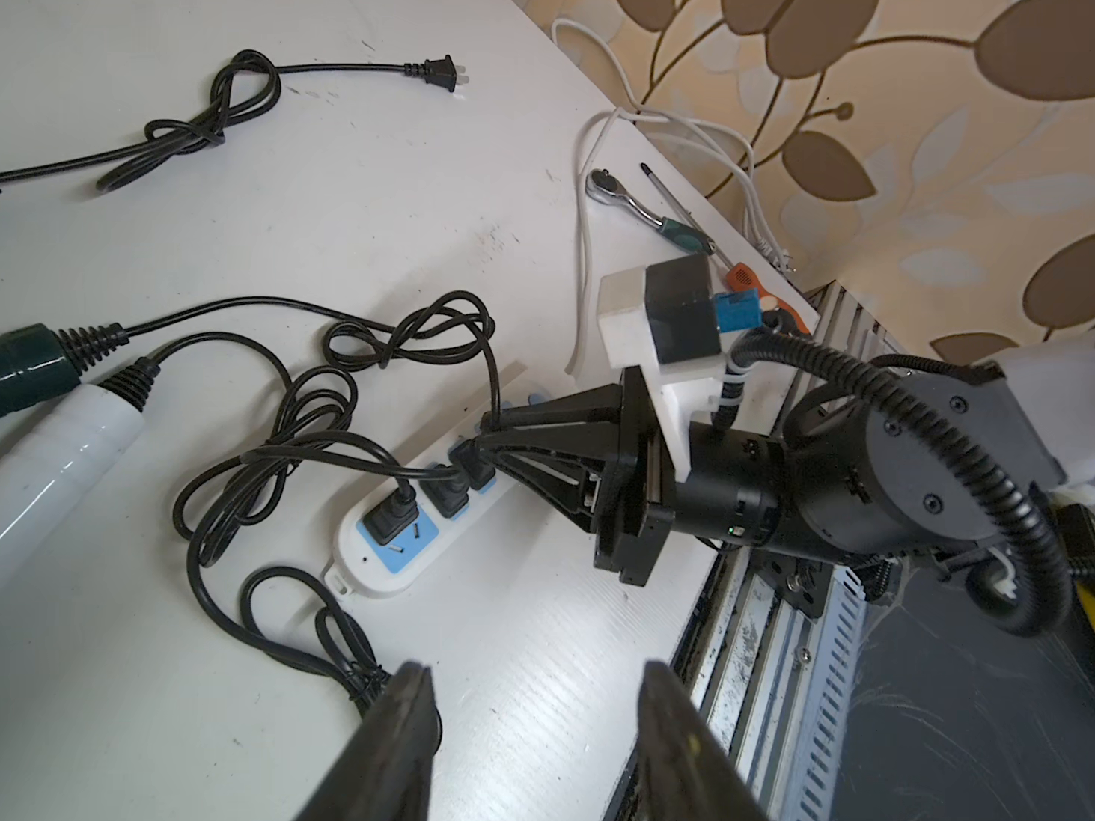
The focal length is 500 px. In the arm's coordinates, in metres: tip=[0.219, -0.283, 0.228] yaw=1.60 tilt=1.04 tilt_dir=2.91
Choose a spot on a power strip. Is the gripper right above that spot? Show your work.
Power strip: at (370, 568)
Going straight down, the gripper lands at: (372, 701)
Offset right in the picture ≈ -0.012 m
Offset up in the picture ≈ 0.058 m
Picture right, in the arm's axes = (cos(yaw), sin(yaw)) = (cos(1.60), sin(1.60)) = (-0.029, 1.000)
Picture up, in the arm's axes = (-sin(yaw), cos(yaw)) = (-1.000, -0.029)
Move = offset right × picture right + offset up × picture up = -0.012 × (-0.029, 1.000) + 0.058 × (-1.000, -0.029) = (-0.058, -0.014) m
New position = tip + move = (0.219, -0.283) + (-0.058, -0.014) = (0.161, -0.297) m
Length of the move = √((-0.058)² + (-0.014)²) = 0.060 m
Lined up (within 0.02 m)? 0.060 ≥ 0.02, so no
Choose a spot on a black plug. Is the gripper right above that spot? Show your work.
Black plug: at (391, 515)
Going straight down, the gripper lands at: (372, 701)
Offset right in the picture ≈ -0.007 m (measured in the arm's xy plane; from this camera angle, the point appears right of the landing spot)
Offset up in the picture ≈ 0.083 m
Picture right, in the arm's axes = (cos(yaw), sin(yaw)) = (cos(1.60), sin(1.60)) = (-0.029, 1.000)
Picture up, in the arm's axes = (-sin(yaw), cos(yaw)) = (-1.000, -0.029)
Move = offset right × picture right + offset up × picture up = -0.007 × (-0.029, 1.000) + 0.083 × (-1.000, -0.029) = (-0.083, -0.009) m
New position = tip + move = (0.219, -0.283) + (-0.083, -0.009) = (0.136, -0.292) m
Length of the move = √((-0.083)² + (-0.009)²) = 0.083 m
Lined up (within 0.02 m)? 0.083 ≥ 0.02, so no
